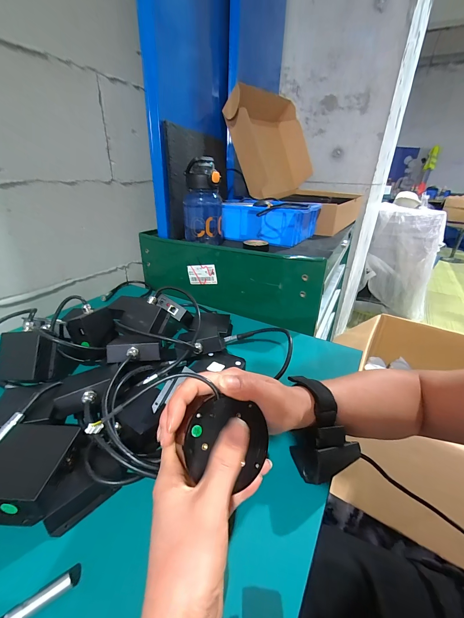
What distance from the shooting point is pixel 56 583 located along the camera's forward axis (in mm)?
200

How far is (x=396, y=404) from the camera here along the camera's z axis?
0.315m

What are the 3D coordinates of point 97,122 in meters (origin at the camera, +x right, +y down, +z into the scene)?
(-0.286, -0.396, 0.572)

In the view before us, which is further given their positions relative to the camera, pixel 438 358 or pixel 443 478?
pixel 438 358

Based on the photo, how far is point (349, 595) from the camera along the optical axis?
338 millimetres

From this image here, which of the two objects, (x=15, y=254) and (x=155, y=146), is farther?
(x=155, y=146)

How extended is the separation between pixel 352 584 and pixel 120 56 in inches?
47.84

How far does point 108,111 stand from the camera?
585mm

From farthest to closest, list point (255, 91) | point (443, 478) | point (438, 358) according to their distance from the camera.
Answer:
1. point (438, 358)
2. point (255, 91)
3. point (443, 478)

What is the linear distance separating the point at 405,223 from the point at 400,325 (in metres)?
1.171

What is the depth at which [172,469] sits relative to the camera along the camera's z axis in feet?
0.692

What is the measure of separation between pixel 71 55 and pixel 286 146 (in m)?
0.729

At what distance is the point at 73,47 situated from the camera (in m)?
0.750

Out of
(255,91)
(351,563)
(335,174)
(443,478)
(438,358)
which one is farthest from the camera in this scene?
(335,174)

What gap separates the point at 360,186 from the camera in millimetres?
1111

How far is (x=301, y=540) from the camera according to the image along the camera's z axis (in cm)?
23.4

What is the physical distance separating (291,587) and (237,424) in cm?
13.2

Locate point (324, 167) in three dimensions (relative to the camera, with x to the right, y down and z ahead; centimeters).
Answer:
(38.6, -58.9, 112.0)

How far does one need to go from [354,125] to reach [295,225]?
758mm

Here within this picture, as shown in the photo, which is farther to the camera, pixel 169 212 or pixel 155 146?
pixel 169 212

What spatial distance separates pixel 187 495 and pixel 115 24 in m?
0.994

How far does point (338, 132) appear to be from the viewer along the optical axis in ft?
3.515

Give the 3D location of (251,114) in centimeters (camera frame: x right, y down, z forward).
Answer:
(6.5, -64.5, 89.2)
